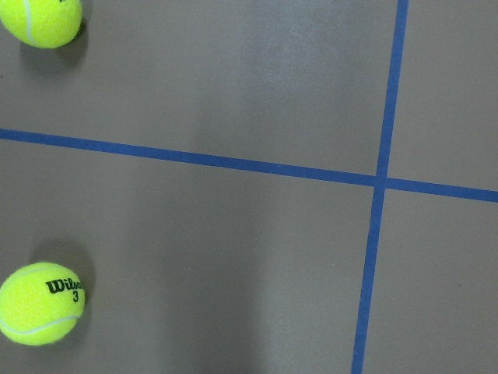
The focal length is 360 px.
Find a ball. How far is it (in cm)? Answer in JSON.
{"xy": [42, 296], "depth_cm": 29.2}
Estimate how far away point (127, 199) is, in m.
0.351
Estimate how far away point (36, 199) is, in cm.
35.5
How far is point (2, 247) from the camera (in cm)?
35.5
